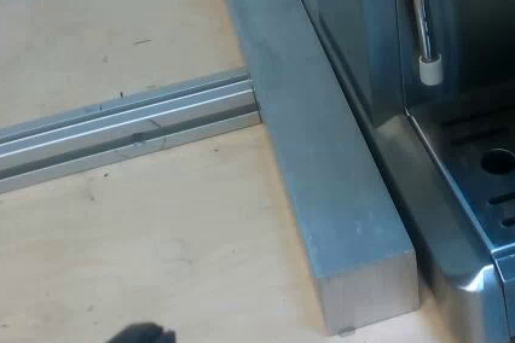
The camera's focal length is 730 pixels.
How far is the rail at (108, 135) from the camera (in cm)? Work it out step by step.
Physical size ≈ 4.0 cm
Edges: (100, 105), (115, 161)
Size in pixels = √((115 - 100)² + (161 - 105)²) = 58 px
Distance = focal length × physical size / size in pixels = 730 × 4.0 / 58 = 50.3 cm
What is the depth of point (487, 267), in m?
0.341
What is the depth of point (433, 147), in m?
0.401
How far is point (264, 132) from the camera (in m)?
0.511
